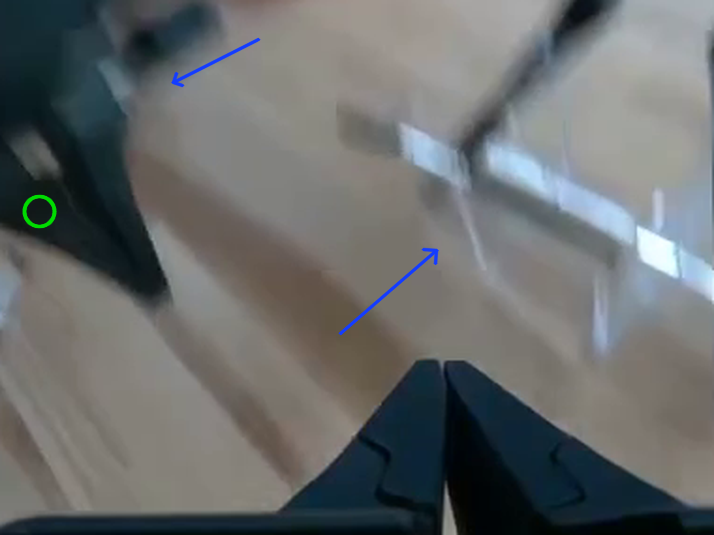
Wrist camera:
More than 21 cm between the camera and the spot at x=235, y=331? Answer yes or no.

Yes

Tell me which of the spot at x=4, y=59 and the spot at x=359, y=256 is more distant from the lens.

spot at x=359, y=256

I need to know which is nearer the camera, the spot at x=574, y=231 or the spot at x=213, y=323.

spot at x=574, y=231

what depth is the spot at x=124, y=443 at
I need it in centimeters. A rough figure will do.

32

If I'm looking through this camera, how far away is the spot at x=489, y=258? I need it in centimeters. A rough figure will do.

30

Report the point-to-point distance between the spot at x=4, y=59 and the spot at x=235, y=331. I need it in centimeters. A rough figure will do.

17

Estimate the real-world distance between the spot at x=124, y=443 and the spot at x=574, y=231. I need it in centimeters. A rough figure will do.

25

